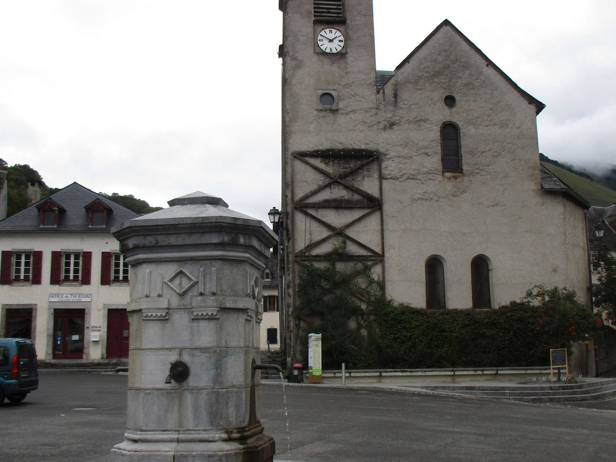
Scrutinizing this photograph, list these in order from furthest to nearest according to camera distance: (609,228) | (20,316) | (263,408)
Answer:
(609,228), (20,316), (263,408)

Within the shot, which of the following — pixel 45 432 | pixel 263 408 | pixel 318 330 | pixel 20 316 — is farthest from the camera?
pixel 20 316

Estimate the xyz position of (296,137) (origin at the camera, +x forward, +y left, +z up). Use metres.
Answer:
(24.45, 0.44, 3.67)

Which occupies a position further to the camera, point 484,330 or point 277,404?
point 484,330

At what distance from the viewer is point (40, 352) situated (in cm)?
3115

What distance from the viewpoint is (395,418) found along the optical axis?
12.0 m

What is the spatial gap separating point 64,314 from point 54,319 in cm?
53

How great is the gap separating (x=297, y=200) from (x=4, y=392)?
40.1ft

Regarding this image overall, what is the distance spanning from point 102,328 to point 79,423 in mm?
21007

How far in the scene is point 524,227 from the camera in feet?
80.8

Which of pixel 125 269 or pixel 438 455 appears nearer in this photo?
pixel 438 455

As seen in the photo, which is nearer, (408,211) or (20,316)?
(408,211)

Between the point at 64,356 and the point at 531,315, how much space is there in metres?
22.4

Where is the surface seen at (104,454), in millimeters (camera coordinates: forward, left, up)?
(8461, 2766, -3044)

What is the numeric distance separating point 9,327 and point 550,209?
2647cm

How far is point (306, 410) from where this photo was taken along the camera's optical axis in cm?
1311

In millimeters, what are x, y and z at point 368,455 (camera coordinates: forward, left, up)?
(8175, -798, -2968)

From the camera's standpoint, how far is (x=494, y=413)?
13.3m

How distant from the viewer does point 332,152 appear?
24.3 metres

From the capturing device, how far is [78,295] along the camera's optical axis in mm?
31866

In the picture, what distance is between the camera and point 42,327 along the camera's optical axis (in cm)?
3142

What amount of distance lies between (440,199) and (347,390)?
31.6ft

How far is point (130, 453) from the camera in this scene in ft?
16.2
